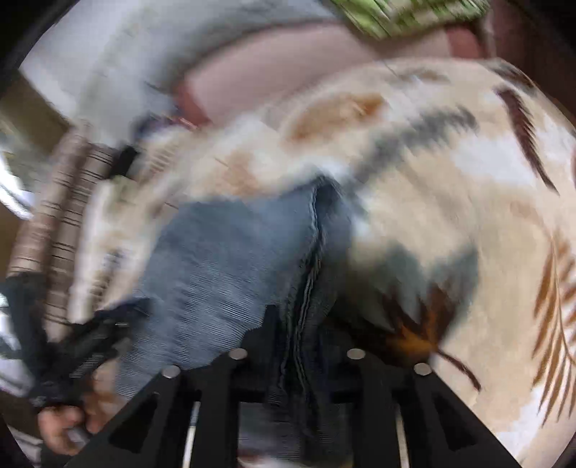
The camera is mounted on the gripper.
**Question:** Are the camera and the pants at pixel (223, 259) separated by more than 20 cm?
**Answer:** No

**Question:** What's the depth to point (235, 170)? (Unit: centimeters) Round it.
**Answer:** 28 cm

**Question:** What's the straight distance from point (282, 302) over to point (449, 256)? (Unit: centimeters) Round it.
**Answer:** 11 cm

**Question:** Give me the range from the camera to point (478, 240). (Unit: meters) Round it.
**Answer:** 0.10 m

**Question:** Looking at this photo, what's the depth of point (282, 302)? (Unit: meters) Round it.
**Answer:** 0.12 m

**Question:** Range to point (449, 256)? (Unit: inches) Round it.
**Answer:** 5 in

